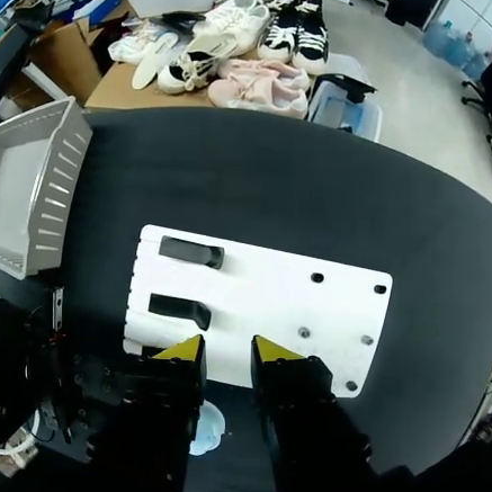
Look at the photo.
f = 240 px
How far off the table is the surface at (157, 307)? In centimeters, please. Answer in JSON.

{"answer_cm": 3.4}

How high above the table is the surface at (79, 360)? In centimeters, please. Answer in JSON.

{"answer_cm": 15.5}

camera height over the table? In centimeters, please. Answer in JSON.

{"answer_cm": 25.8}

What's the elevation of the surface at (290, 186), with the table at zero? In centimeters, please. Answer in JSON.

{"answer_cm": 0.0}

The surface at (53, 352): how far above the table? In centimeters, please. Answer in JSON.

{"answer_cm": 16.3}

